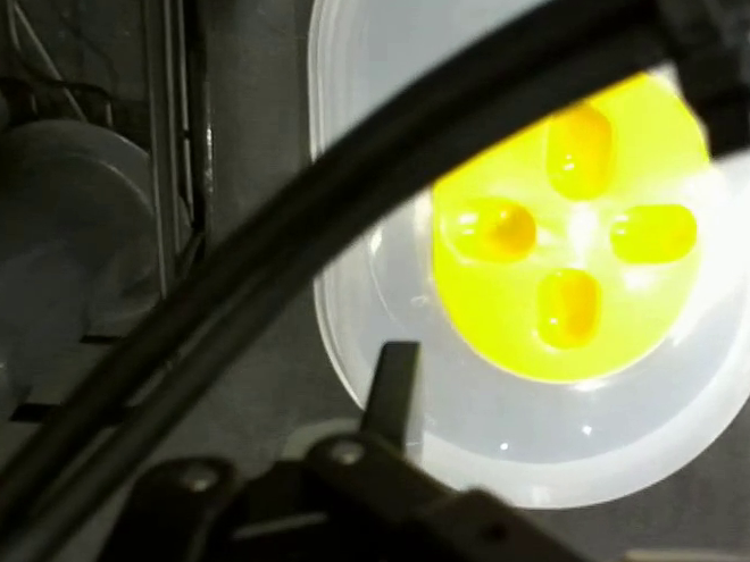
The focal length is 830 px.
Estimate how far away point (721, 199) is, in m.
0.286
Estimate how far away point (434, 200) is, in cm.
27.2
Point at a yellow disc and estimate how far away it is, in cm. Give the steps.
Location: (569, 235)
Opposite edges: (446, 311), (691, 189)
Apparent size = sqrt((691 - 446)^2 + (311 - 189)^2) = 274 px
Actual size ≈ 8.9 cm
Depth = focal length * actual size / apparent size = 830 * 8.9 / 274 = 27.0 cm
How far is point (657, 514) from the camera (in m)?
0.475
